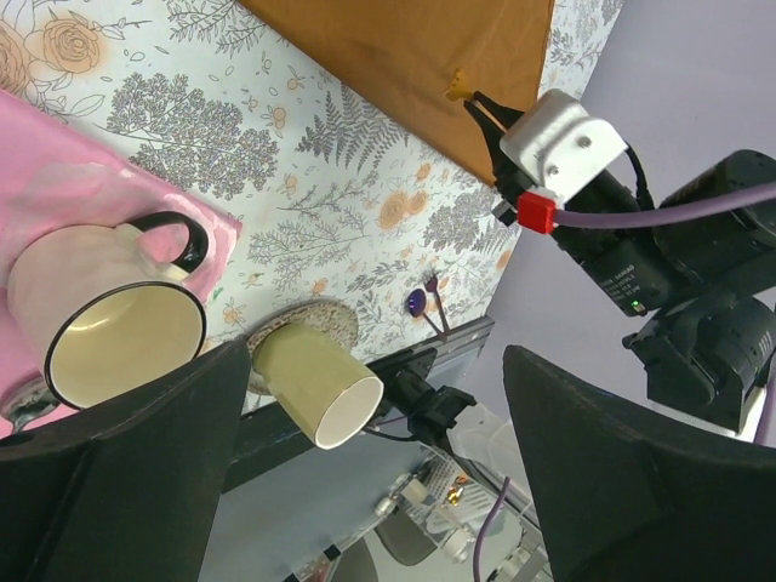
fingertips—the cloth seen at (61,178) distance? Roughly is fine.
Answer:
22 centimetres
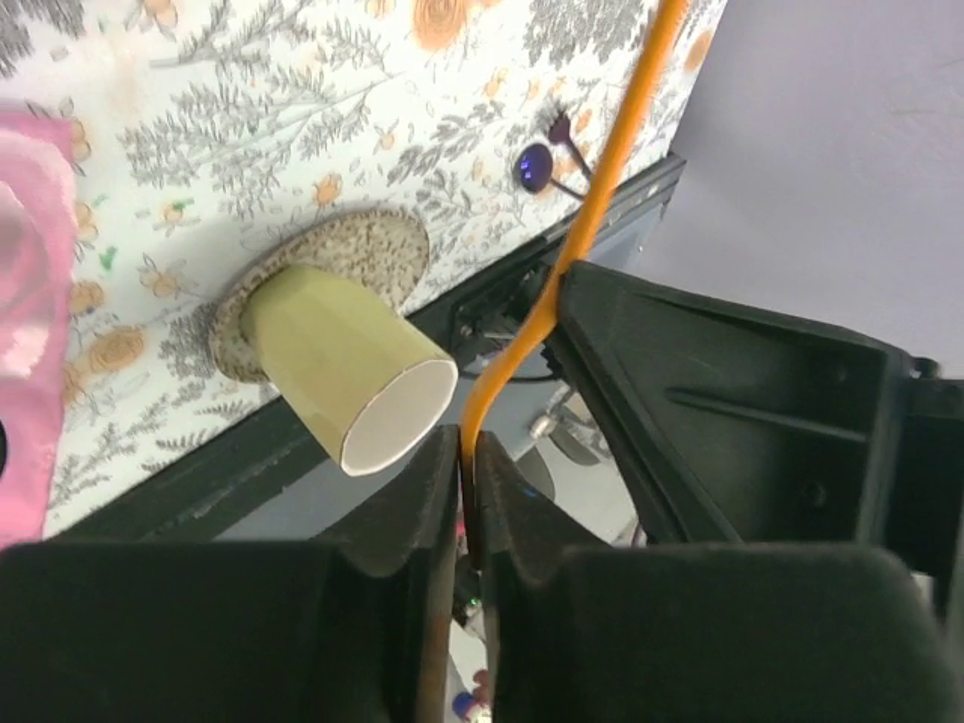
fingertips—the slim orange fork distance? Roughly is fine.
Answer:
4 centimetres
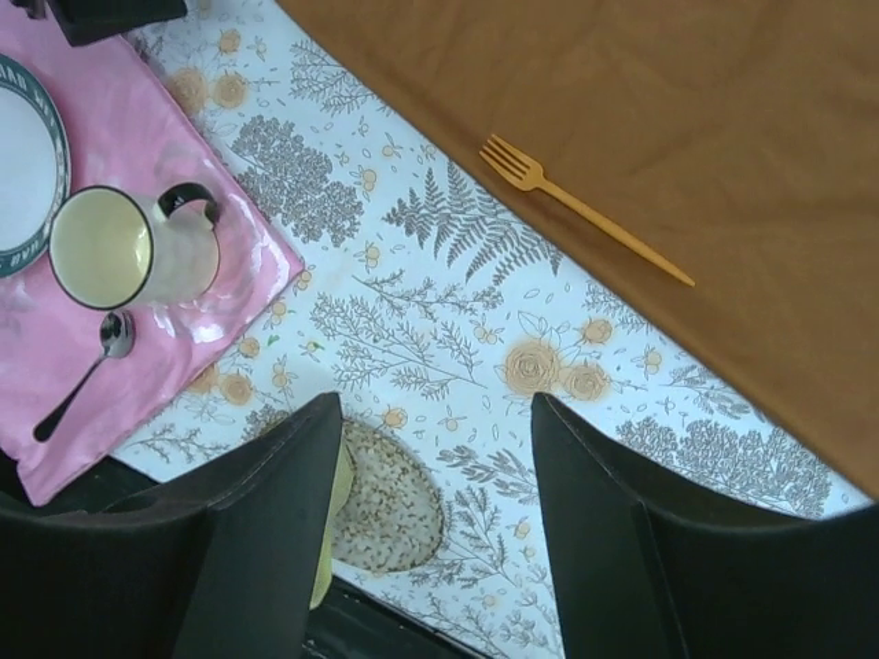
fingertips—the cloth seen at (132,140) distance? Roughly is fine.
Answer:
43 centimetres
